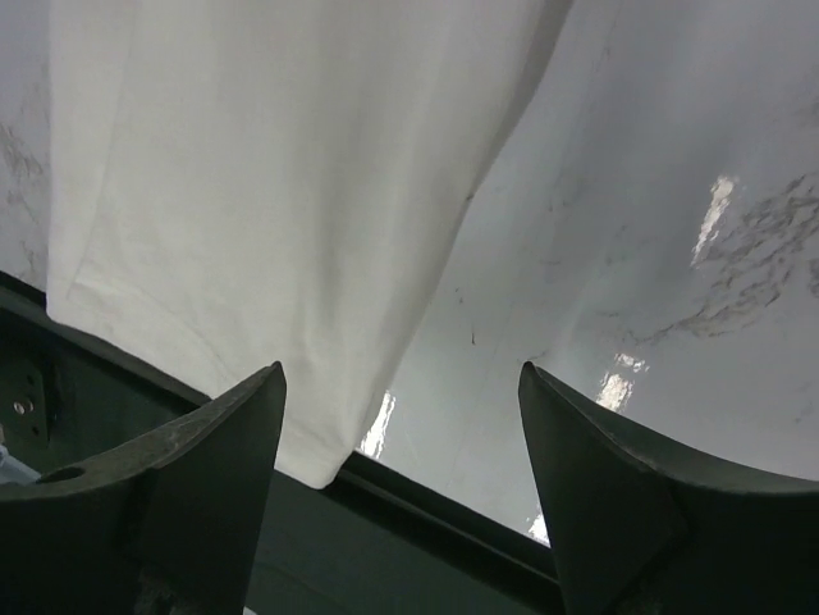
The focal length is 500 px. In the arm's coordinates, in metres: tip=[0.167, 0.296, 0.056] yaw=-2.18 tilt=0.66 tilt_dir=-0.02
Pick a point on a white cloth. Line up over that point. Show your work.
White cloth: pixel (269, 163)
Going straight down, the gripper lands at: (450, 327)
Offset right in the image: about -0.074 m
Offset up in the image: about 0.059 m
Image right, in the arm's axes = (cos(yaw), sin(yaw)) = (cos(-2.18), sin(-2.18)) = (-0.572, -0.820)
Image up, in the arm's axes = (-sin(yaw), cos(yaw)) = (0.820, -0.572)
Move = offset right * image right + offset up * image up = -0.074 * (-0.572, -0.820) + 0.059 * (0.820, -0.572) = (0.091, 0.027) m
Target = tip + move = (0.167, 0.296) + (0.091, 0.027) = (0.258, 0.323) m
Distance to move = sqrt(0.091^2 + 0.027^2) = 0.095 m
Lined up before moving (within 0.02 m)? 0.095 >= 0.02, so no
